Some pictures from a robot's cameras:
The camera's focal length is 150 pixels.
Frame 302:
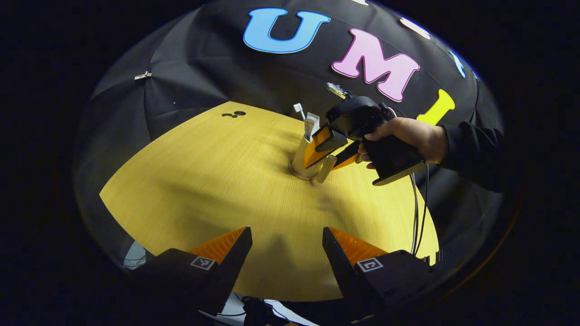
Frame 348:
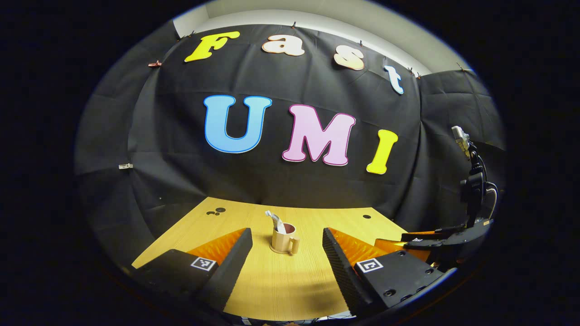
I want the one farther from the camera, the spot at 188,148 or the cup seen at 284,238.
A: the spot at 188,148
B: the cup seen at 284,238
A
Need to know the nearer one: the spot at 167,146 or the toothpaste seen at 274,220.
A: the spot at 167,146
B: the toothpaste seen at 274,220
B
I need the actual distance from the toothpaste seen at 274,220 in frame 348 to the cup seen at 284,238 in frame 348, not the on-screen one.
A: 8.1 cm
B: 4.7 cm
A
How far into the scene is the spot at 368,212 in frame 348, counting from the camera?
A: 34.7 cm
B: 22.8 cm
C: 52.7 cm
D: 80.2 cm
D
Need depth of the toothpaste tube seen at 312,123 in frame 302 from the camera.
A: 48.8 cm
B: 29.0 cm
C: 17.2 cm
B
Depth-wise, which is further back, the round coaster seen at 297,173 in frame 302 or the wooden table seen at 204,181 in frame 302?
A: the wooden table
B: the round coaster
B
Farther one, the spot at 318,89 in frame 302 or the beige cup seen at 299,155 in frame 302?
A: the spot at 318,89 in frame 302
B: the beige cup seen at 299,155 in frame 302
A
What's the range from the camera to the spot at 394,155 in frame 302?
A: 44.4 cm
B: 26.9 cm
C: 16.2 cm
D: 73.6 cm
C
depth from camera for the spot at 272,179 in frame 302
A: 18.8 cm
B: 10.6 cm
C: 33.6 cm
C
